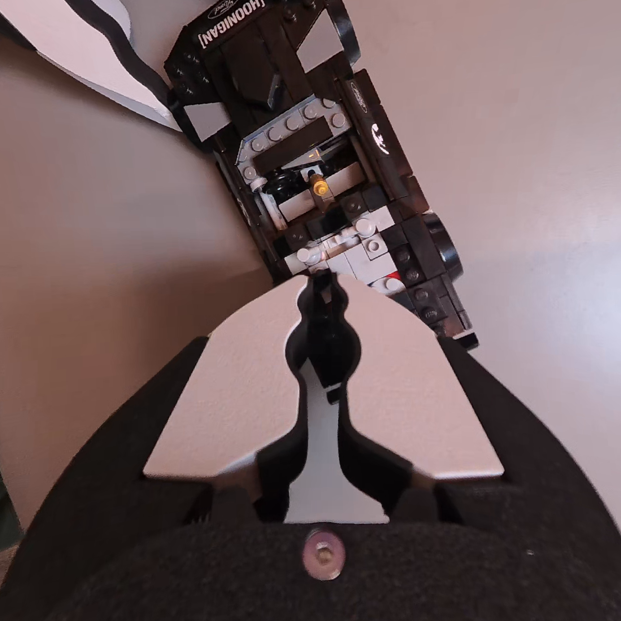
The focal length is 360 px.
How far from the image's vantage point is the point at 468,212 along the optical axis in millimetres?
153

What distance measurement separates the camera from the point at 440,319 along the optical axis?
13.6 cm

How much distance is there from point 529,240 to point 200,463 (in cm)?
15.2

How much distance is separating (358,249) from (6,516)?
1.120ft

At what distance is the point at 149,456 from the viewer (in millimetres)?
68

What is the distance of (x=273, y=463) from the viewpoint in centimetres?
7.0

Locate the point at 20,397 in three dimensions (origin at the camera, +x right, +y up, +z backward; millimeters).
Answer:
(-176, -52, -231)

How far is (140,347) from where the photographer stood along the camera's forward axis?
8.04 inches

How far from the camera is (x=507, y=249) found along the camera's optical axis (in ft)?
0.498

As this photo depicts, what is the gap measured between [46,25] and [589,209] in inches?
8.40

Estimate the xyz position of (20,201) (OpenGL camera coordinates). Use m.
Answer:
(-0.159, 0.061, -0.204)

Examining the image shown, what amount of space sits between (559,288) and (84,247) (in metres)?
0.235

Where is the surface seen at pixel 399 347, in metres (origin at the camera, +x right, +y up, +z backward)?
(0.023, -0.009, -0.092)

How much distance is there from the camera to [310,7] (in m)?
0.127

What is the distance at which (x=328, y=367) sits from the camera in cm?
14.7

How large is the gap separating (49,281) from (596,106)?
27.7 centimetres

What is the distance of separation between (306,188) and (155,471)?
12.3cm

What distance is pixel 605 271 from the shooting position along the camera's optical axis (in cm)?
14.5
